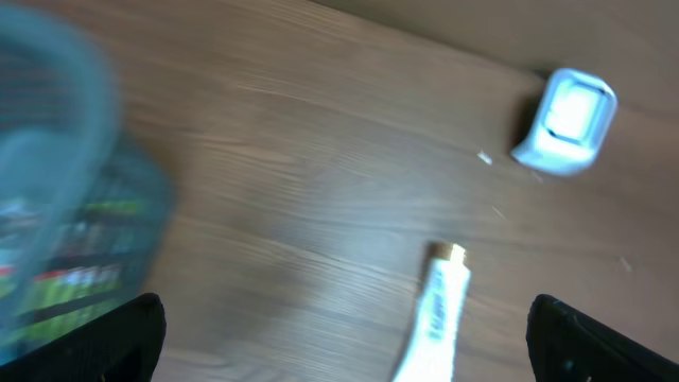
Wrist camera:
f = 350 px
- How far apart are the fingertips and the white tube (cm)? Number only.
= 41
